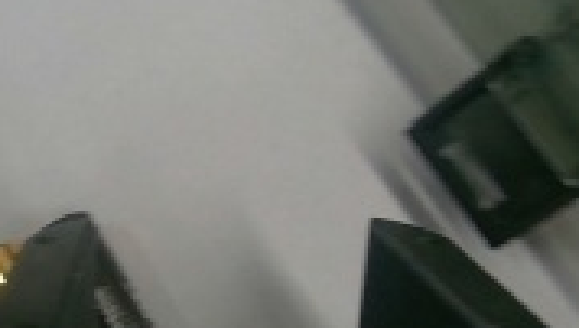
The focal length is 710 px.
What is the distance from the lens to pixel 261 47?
15.2cm

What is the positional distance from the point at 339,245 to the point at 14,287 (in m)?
0.07

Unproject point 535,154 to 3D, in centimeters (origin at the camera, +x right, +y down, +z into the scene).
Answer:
(3.9, -0.1, 12.6)

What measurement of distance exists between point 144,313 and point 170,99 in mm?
46

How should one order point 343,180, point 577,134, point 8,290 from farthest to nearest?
1. point 343,180
2. point 577,134
3. point 8,290

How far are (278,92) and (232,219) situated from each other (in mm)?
28

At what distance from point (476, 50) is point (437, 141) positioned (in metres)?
0.03

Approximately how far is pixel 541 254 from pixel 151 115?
80 mm

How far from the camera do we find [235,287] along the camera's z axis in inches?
5.34

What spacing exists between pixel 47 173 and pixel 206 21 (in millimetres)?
47

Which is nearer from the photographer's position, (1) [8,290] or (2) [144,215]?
(1) [8,290]

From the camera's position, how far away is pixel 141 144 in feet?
0.47

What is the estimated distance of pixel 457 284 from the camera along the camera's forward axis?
82 millimetres

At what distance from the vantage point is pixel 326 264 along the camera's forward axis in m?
0.14

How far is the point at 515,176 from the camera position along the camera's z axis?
0.418 ft

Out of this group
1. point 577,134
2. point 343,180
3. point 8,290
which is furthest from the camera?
point 343,180

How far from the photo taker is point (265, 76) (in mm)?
150

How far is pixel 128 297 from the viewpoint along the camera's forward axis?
0.12 m

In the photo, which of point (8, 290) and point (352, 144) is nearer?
point (8, 290)

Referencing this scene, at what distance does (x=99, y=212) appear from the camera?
13.8 centimetres

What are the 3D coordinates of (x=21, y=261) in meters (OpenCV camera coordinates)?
(-0.035, 0.012, 0.087)

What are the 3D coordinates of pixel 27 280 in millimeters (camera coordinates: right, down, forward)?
(-32, 14, 81)

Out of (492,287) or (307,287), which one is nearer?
(492,287)
